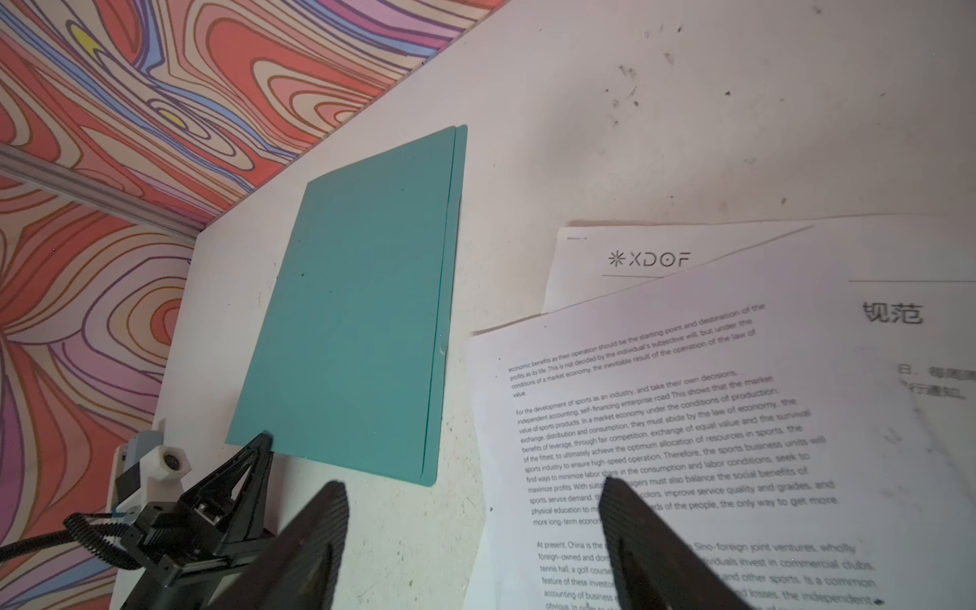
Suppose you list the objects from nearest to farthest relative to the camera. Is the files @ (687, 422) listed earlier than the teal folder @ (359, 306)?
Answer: yes
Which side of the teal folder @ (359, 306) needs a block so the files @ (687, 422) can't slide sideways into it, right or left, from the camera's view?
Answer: right
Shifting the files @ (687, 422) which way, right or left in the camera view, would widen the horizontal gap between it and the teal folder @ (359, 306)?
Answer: right
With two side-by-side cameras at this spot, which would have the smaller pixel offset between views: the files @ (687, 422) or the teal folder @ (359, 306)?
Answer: the teal folder
